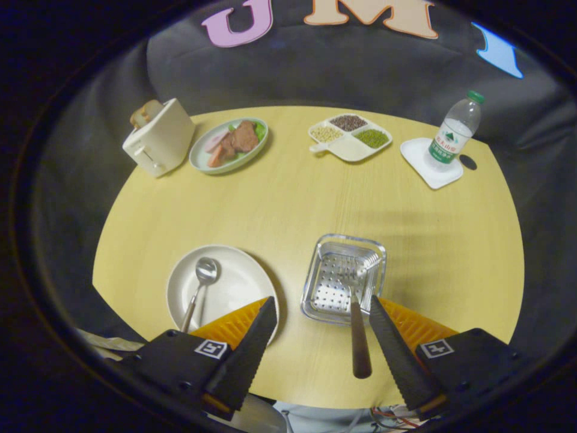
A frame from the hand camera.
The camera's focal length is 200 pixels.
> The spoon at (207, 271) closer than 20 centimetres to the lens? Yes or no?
no
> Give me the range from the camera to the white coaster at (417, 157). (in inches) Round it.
approximately 13 inches
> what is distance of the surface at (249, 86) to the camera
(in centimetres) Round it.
approximately 55 centimetres
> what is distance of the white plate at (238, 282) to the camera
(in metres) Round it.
approximately 0.30 metres
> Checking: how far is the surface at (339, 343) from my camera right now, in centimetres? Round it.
approximately 23 centimetres
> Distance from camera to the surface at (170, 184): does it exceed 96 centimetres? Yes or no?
no
